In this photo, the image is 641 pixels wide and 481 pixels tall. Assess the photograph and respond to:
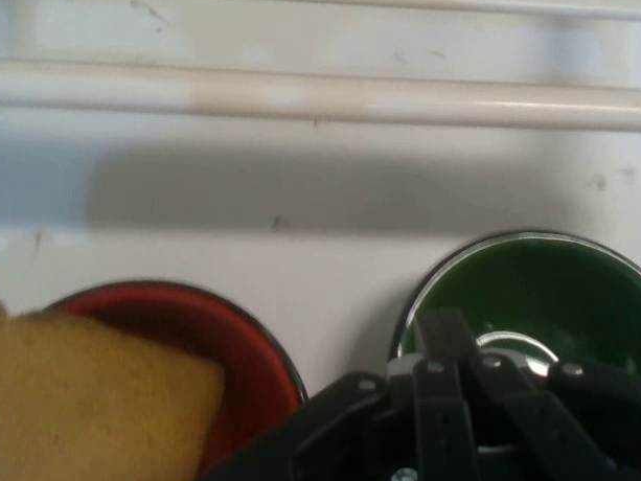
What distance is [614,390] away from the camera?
0.419 ft

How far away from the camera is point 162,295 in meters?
0.274

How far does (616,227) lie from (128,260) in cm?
29.3

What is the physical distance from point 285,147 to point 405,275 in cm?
10.5

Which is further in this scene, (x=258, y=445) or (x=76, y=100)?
(x=76, y=100)

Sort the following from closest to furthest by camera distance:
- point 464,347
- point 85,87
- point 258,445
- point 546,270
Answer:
1. point 258,445
2. point 464,347
3. point 85,87
4. point 546,270

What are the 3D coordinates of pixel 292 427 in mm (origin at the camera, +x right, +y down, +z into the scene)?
(-5, 34, 117)

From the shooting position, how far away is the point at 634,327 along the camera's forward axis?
1.125 feet

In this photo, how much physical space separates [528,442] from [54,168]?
327 mm

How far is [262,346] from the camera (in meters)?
0.267

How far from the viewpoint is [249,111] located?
26.9cm

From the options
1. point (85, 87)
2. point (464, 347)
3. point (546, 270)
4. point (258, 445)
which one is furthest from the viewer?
point (546, 270)

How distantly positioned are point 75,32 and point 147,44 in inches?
1.69

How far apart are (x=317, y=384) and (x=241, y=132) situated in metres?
0.156

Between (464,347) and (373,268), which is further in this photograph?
(373,268)

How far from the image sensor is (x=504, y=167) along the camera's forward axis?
1.302 feet

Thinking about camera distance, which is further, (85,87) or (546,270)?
(546,270)

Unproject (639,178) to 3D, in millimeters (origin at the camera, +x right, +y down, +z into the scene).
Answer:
(203, -40, 404)

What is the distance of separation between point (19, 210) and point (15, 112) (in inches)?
2.40

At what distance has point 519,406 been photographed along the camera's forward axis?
0.370 ft

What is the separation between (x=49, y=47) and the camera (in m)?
0.385

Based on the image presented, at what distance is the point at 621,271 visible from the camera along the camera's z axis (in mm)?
337

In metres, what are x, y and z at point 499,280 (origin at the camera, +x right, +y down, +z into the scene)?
(0.099, 0.022, 0.350)
